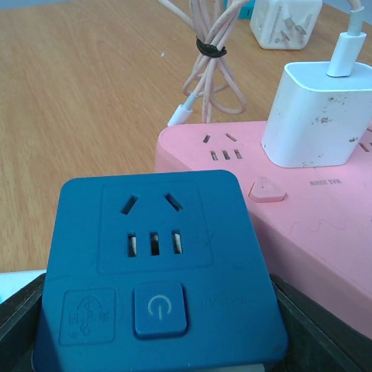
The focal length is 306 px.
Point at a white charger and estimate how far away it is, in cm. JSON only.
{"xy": [321, 116], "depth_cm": 12.7}
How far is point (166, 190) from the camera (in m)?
0.097
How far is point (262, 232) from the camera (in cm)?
12.9
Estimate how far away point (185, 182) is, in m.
0.100
